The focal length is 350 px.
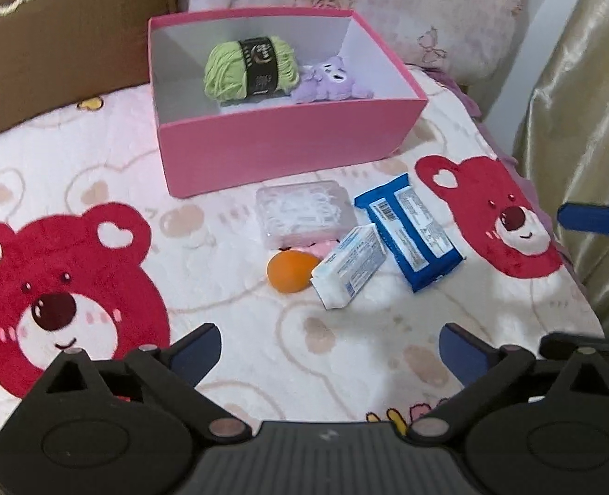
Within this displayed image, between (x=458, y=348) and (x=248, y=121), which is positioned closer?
(x=458, y=348)

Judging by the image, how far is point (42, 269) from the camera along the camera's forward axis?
0.967 ft

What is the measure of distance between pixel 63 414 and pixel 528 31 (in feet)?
3.925

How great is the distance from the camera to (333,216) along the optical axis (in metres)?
0.368

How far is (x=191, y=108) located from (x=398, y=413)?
17.02 inches

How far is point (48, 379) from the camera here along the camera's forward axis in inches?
2.71

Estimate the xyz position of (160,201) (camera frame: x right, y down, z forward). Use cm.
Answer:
(-15.8, -5.1, 35.9)

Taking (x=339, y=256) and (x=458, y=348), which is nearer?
(x=458, y=348)

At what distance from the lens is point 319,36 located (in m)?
0.448

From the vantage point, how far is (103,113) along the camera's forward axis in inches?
15.42

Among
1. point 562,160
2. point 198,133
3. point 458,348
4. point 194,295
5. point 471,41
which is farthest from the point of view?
point 562,160

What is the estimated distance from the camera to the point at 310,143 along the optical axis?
0.361m

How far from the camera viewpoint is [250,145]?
32.9 centimetres

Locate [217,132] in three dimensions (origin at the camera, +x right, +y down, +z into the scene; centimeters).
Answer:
(-7.8, -10.3, 29.4)

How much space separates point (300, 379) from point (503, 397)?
253mm

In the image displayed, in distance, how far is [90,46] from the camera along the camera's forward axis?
0.347m

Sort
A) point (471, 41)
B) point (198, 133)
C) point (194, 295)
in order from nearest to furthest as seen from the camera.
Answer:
point (198, 133) < point (194, 295) < point (471, 41)

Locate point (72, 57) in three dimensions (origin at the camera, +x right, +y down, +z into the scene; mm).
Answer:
(-320, -259, 346)

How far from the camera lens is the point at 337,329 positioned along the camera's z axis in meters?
0.331

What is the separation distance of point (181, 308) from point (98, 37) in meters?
0.372

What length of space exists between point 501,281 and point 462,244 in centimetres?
7.3

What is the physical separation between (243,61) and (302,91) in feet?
0.301

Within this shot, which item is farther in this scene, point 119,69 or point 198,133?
point 119,69
